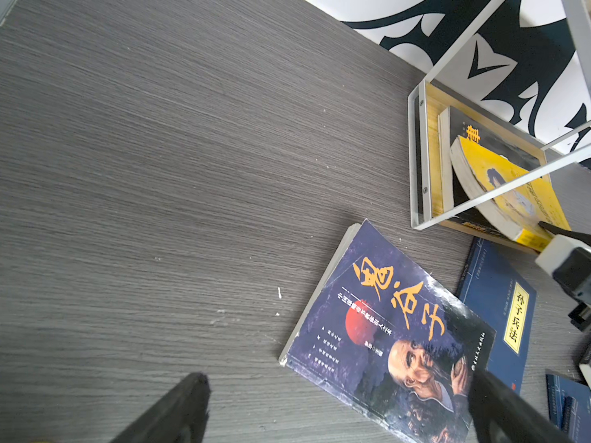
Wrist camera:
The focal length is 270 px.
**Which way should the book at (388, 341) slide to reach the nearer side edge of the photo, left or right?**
right

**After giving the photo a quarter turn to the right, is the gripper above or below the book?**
above

